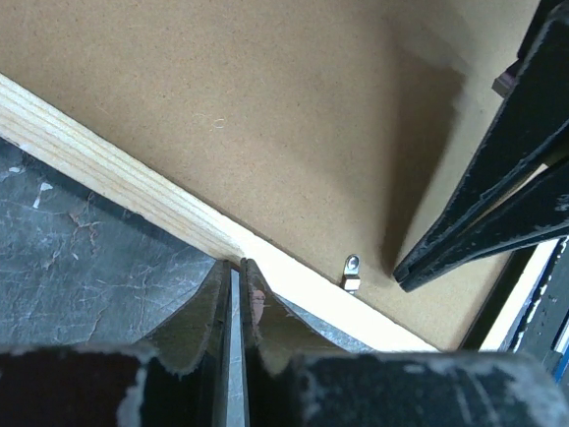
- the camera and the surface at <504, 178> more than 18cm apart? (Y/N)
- N
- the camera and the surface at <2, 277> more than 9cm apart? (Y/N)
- Y
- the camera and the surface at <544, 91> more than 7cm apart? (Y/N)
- Y
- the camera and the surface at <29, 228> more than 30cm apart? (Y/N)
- N
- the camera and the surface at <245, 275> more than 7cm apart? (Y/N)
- Y
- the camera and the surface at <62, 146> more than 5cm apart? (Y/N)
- Y
